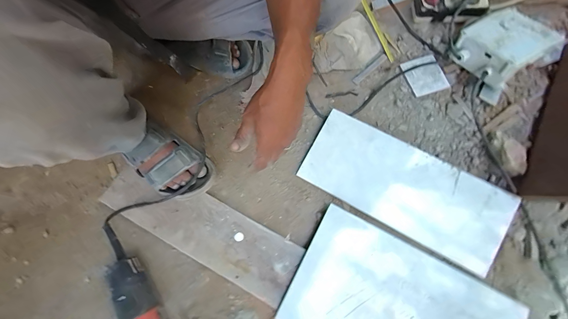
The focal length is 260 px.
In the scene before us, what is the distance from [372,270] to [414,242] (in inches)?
3.86

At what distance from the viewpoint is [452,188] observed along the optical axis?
50.5 cm

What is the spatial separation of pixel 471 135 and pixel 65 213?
86.7 cm

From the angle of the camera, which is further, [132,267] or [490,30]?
[490,30]

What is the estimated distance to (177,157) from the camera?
0.483 meters

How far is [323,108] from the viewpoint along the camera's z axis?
0.586m

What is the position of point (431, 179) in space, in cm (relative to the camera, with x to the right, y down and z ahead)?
(29.4, 4.1, 51.0)

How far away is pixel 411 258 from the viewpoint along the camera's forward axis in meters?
0.479

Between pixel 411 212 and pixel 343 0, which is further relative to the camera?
pixel 411 212

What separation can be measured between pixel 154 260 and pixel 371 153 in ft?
1.591

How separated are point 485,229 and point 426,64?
375 mm

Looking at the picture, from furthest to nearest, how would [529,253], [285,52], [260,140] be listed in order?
[529,253]
[260,140]
[285,52]

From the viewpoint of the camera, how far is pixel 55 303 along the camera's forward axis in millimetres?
480

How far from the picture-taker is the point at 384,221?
20.03 inches

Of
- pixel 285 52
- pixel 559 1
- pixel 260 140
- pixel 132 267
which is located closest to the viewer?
pixel 285 52

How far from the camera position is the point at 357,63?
0.594 m

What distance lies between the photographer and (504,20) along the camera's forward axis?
55.1cm

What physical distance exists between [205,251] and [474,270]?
0.507 m

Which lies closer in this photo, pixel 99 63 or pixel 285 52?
pixel 99 63

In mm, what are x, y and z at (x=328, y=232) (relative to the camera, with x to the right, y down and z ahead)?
(86, 141, 493)

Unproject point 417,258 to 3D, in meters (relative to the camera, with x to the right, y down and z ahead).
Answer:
(0.250, 0.186, 0.479)

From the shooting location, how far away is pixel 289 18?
0.278 meters

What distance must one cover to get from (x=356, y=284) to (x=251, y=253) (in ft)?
0.666
